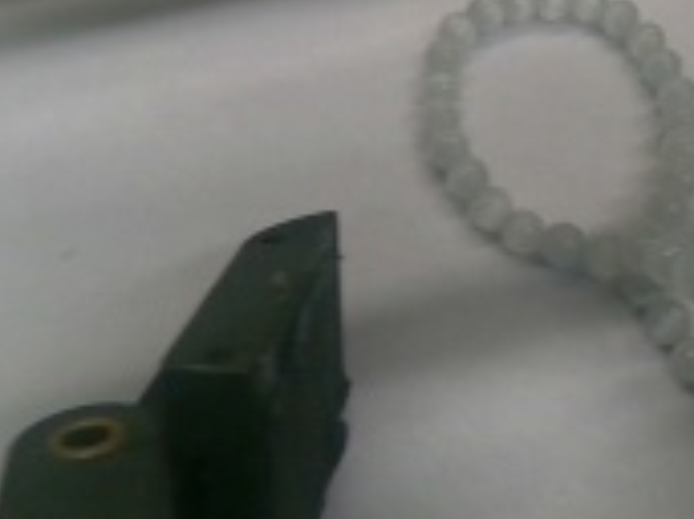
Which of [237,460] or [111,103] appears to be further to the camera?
[111,103]

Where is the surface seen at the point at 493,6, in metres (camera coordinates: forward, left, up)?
(0.141, -0.024, 0.041)

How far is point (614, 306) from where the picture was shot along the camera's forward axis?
11.2 cm

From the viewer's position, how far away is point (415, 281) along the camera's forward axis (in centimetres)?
11.7

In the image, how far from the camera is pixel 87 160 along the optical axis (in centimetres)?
13.2

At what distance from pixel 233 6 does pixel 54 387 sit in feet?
0.22

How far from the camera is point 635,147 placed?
0.12 m

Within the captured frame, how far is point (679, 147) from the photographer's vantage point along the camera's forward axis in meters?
0.12

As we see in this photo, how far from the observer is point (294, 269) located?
0.09 meters

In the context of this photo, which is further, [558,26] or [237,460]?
[558,26]

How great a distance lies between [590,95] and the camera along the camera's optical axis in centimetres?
13.1

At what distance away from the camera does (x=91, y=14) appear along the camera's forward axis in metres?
0.15

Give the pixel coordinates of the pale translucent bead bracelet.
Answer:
(586, 168)

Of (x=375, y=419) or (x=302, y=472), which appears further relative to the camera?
(x=375, y=419)

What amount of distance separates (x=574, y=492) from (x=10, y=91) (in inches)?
3.98

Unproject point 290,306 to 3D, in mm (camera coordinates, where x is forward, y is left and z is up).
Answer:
(77, 5, -4)

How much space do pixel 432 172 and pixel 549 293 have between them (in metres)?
0.03

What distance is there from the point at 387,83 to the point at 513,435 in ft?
0.19
